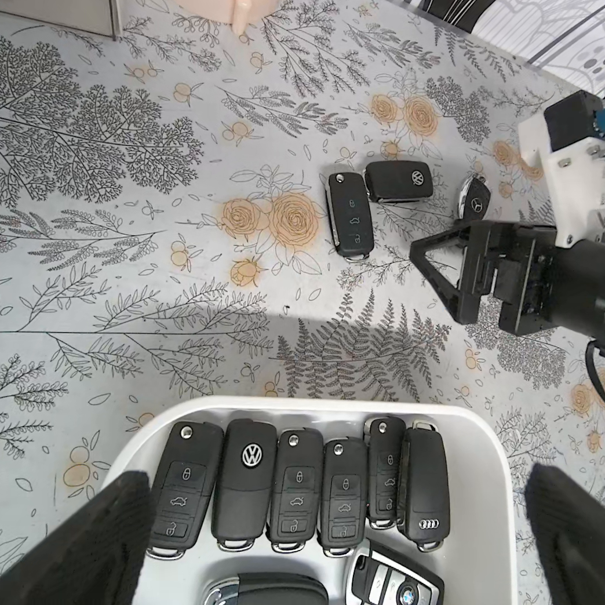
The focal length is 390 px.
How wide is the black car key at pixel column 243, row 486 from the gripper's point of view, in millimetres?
I'd estimate 33 mm.
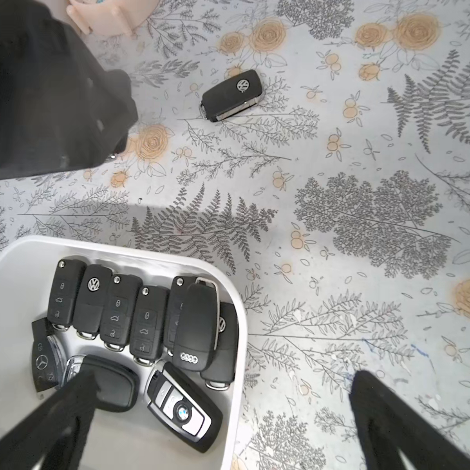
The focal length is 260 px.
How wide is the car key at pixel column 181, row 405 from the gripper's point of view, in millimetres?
I'd estimate 42 mm.
